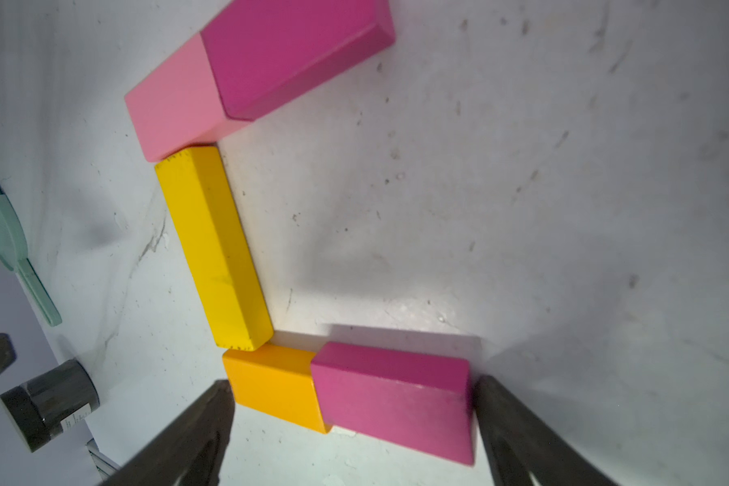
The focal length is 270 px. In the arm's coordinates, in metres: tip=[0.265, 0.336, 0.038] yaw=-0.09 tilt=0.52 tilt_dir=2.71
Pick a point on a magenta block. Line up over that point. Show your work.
Magenta block: pixel (392, 400)
Going straight down, the gripper lands at: (363, 378)
Error right in the image ≈ 0.011 m
Error up in the image ≈ -0.004 m
Image right, in the arm's axes = (cos(yaw), sin(yaw)) = (cos(-0.09), sin(-0.09)) = (0.996, -0.090)
Image up, in the arm's axes = (-sin(yaw), cos(yaw)) = (0.090, 0.996)
Move = error right × image right + error up × image up = 0.011 × (0.996, -0.090) + (-0.004) × (0.090, 0.996) = (0.011, -0.005) m
Goal = tip + move = (0.265, 0.336) + (0.011, -0.005) = (0.276, 0.331) m
Distance to move = √(0.011² + (-0.005)²) = 0.012 m
Already lined up (within 0.02 m)? 0.012 < 0.02, so yes
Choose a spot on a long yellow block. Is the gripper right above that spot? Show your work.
Long yellow block: pixel (214, 248)
Going straight down, the gripper lands at: (363, 378)
Error right in the image ≈ -0.074 m
Error up in the image ≈ 0.037 m
Image right, in the arm's axes = (cos(yaw), sin(yaw)) = (cos(-0.09), sin(-0.09)) = (0.996, -0.090)
Image up, in the arm's axes = (-sin(yaw), cos(yaw)) = (0.090, 0.996)
Move = error right × image right + error up × image up = -0.074 × (0.996, -0.090) + 0.037 × (0.090, 0.996) = (-0.070, 0.044) m
Goal = tip + move = (0.265, 0.336) + (-0.070, 0.044) = (0.195, 0.380) m
Distance to move = √((-0.070)² + 0.044²) = 0.083 m
Lined up (within 0.02 m)? 0.083 ≥ 0.02, so no
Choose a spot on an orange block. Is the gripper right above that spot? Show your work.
Orange block: pixel (275, 389)
Going straight down, the gripper lands at: (363, 378)
Error right in the image ≈ -0.045 m
Error up in the image ≈ -0.024 m
Image right, in the arm's axes = (cos(yaw), sin(yaw)) = (cos(-0.09), sin(-0.09)) = (0.996, -0.090)
Image up, in the arm's axes = (-sin(yaw), cos(yaw)) = (0.090, 0.996)
Move = error right × image right + error up × image up = -0.045 × (0.996, -0.090) + (-0.024) × (0.090, 0.996) = (-0.047, -0.020) m
Goal = tip + move = (0.265, 0.336) + (-0.047, -0.020) = (0.218, 0.316) m
Distance to move = √((-0.047)² + (-0.020)²) = 0.051 m
Lined up (within 0.02 m)? 0.051 ≥ 0.02, so no
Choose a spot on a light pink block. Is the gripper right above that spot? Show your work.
Light pink block: pixel (173, 100)
Going straight down, the gripper lands at: (363, 378)
Error right in the image ≈ -0.083 m
Error up in the image ≈ 0.093 m
Image right, in the arm's axes = (cos(yaw), sin(yaw)) = (cos(-0.09), sin(-0.09)) = (0.996, -0.090)
Image up, in the arm's axes = (-sin(yaw), cos(yaw)) = (0.090, 0.996)
Move = error right × image right + error up × image up = -0.083 × (0.996, -0.090) + 0.093 × (0.090, 0.996) = (-0.074, 0.100) m
Goal = tip + move = (0.265, 0.336) + (-0.074, 0.100) = (0.191, 0.436) m
Distance to move = √((-0.074)² + 0.100²) = 0.124 m
Lined up (within 0.02 m)? 0.124 ≥ 0.02, so no
